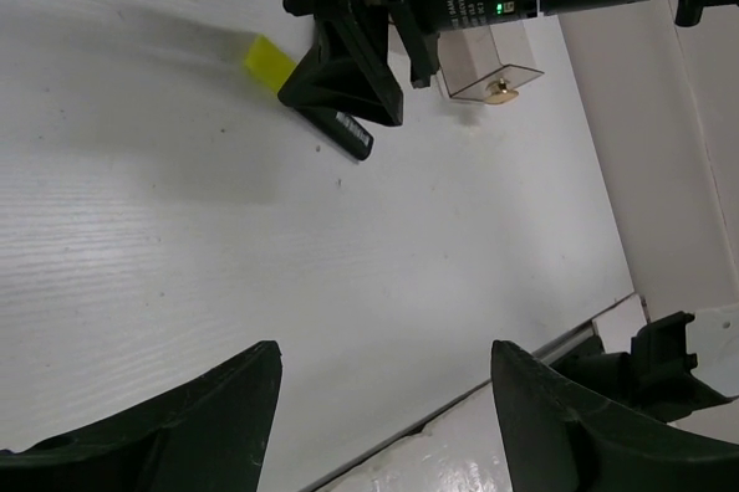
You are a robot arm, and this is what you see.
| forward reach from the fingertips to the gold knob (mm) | 371 |
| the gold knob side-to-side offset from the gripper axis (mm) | right: 105 |
